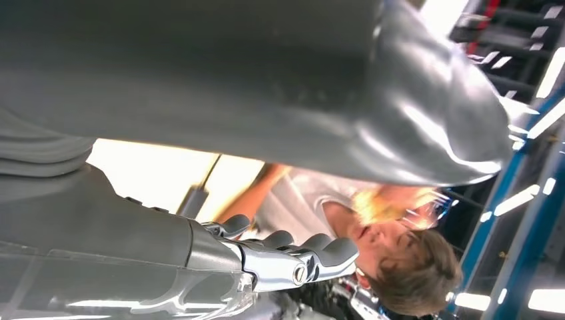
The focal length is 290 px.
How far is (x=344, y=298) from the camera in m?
1.799
